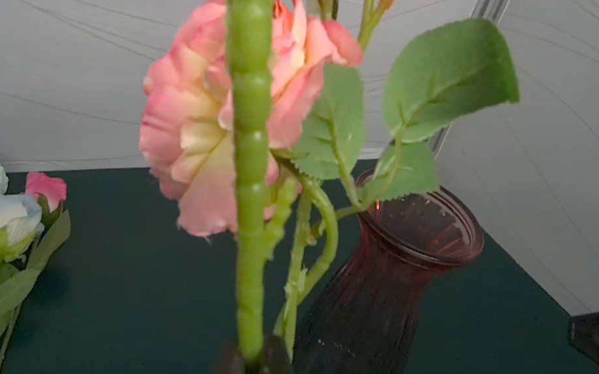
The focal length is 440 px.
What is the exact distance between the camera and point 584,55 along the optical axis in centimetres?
65.4

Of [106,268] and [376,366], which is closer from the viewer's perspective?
[376,366]

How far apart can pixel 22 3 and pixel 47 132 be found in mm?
167

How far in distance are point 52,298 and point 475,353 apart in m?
0.474

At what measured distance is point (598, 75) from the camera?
644 mm

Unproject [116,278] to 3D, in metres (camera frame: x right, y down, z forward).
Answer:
(-0.207, 0.094, 0.488)

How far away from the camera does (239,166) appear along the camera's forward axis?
78mm

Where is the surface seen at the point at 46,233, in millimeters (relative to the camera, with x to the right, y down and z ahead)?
(-286, 49, 476)

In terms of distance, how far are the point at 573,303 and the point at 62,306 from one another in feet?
2.212

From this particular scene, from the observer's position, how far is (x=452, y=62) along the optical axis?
4.67 inches

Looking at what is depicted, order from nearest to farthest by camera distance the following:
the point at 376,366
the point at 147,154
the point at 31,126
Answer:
the point at 147,154, the point at 376,366, the point at 31,126

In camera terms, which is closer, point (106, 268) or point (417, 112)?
point (417, 112)

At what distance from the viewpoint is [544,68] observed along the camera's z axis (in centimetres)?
70.4

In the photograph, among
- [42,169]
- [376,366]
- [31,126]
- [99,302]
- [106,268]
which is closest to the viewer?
[376,366]

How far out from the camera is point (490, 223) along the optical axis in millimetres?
804

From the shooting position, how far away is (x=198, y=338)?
0.468 metres

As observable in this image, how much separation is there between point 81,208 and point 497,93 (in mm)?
544

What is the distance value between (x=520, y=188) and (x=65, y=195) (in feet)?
2.206

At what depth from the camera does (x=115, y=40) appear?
0.524 m

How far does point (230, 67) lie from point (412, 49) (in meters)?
0.073

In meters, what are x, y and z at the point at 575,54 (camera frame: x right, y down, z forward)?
(0.388, -0.181, 0.664)

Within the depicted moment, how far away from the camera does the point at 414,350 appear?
545mm

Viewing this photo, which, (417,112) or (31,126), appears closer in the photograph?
(417,112)
